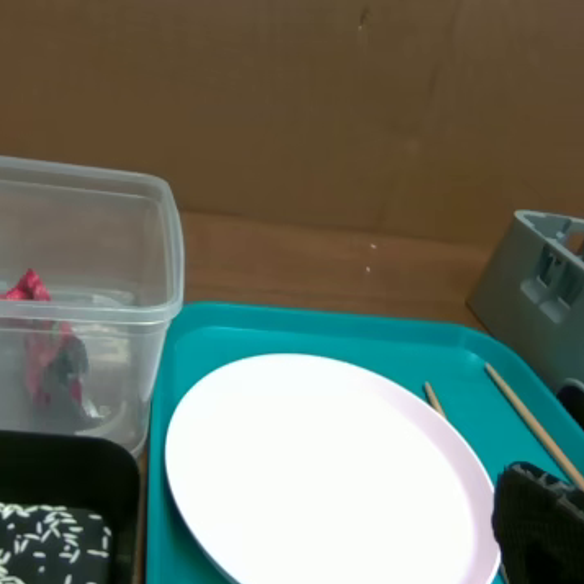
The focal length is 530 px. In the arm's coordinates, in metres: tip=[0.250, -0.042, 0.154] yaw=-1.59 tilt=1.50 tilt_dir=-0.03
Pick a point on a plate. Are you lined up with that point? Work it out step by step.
Plate: pixel (331, 488)
Going straight down, the gripper lands: below the image
Gap right in the image: about 0.081 m
Gap up in the image: about 0.138 m
Image right, in the arm's axes = (cos(yaw), sin(yaw)) = (cos(-1.59), sin(-1.59)) = (-0.019, -1.000)
Image up, in the arm's axes = (-sin(yaw), cos(yaw)) = (1.000, -0.019)
Move = gap right * image right + gap up * image up = 0.081 * (-0.019, -1.000) + 0.138 * (1.000, -0.019) = (0.136, -0.084) m
Target = tip + move = (0.250, -0.042) + (0.136, -0.084) = (0.386, -0.126) m
Distance to move = sqrt(0.136^2 + (-0.084)^2) = 0.160 m
Lined up (within 0.02 m)? 0.160 >= 0.02, so no
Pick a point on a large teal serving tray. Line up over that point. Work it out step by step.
Large teal serving tray: pixel (414, 350)
Going straight down, the gripper lands: below the image
Gap right in the image: about 0.177 m
Gap up in the image: about 0.298 m
Image right, in the arm's axes = (cos(yaw), sin(yaw)) = (cos(-1.59), sin(-1.59)) = (-0.019, -1.000)
Image up, in the arm's axes = (-sin(yaw), cos(yaw)) = (1.000, -0.019)
Move = gap right * image right + gap up * image up = 0.177 * (-0.019, -1.000) + 0.298 * (1.000, -0.019) = (0.295, -0.183) m
Target = tip + move = (0.250, -0.042) + (0.295, -0.183) = (0.545, -0.225) m
Distance to move = sqrt(0.295^2 + (-0.183)^2) = 0.347 m
Already lined up (within 0.02 m)? 0.347 >= 0.02, so no
